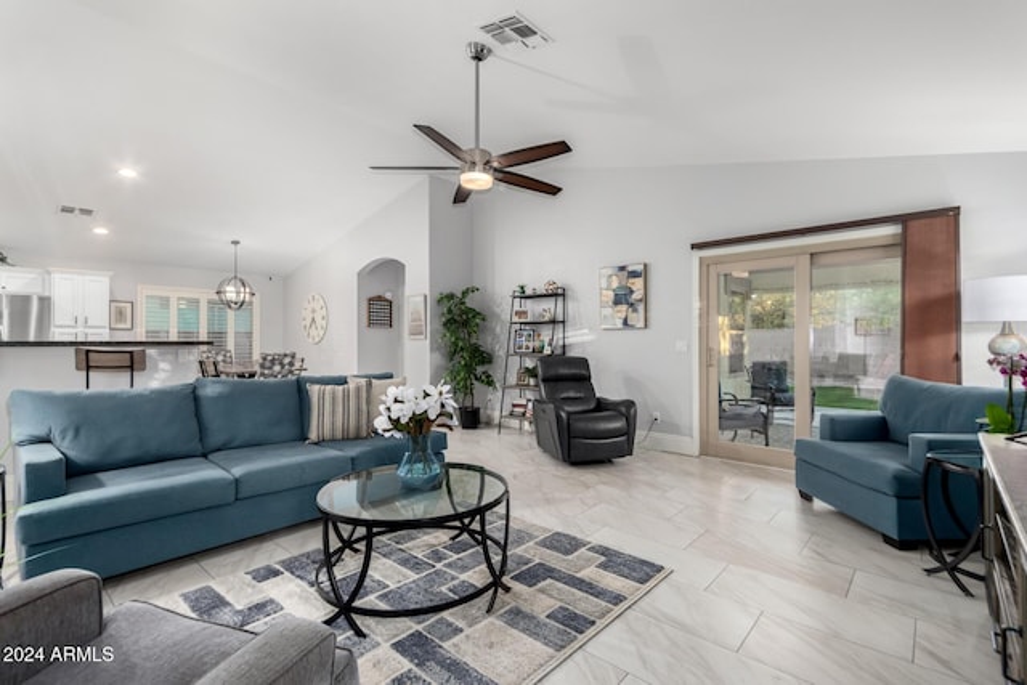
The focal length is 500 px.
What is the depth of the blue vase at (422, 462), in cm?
255.5
